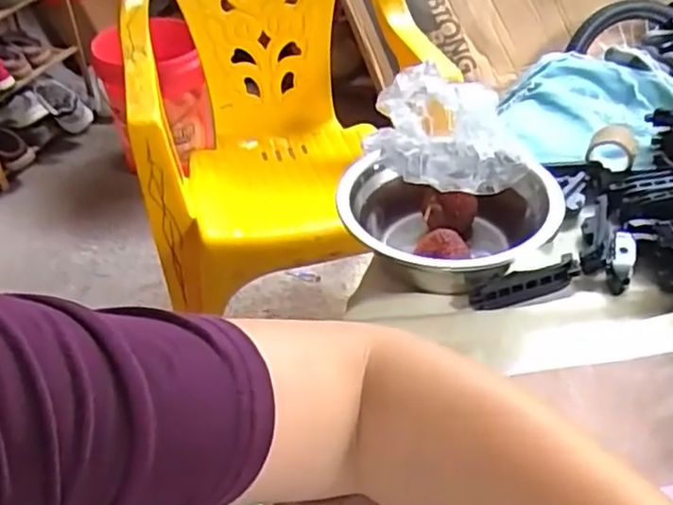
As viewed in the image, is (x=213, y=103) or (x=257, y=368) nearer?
(x=257, y=368)

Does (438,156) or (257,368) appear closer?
(257,368)

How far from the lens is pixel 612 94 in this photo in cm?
60.1

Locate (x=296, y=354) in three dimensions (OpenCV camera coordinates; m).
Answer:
(-0.018, 0.046, 0.301)

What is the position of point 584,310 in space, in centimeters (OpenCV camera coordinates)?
(14.9, 3.5, 39.6)

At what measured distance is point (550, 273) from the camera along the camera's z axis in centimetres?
40.9

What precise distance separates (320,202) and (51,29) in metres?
1.554

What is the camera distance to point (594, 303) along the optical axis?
40.0cm

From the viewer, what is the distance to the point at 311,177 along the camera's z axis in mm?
1400

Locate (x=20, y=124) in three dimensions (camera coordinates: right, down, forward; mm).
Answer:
(-1052, -426, 2201)

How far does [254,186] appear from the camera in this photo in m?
1.472

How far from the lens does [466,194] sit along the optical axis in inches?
17.27

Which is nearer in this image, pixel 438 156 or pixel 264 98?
pixel 438 156

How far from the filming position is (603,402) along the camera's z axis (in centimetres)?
33.8

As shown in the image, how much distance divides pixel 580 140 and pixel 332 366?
0.355 m

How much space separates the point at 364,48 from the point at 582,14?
28.16 inches

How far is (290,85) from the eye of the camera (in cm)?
150.4

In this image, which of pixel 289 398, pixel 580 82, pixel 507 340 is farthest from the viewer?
pixel 580 82

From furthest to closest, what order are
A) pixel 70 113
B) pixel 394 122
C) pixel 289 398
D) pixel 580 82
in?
pixel 70 113
pixel 580 82
pixel 394 122
pixel 289 398

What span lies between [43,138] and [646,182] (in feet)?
7.215

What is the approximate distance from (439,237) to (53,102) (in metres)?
2.154

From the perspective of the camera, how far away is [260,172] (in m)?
1.437

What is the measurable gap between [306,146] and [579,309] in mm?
1106
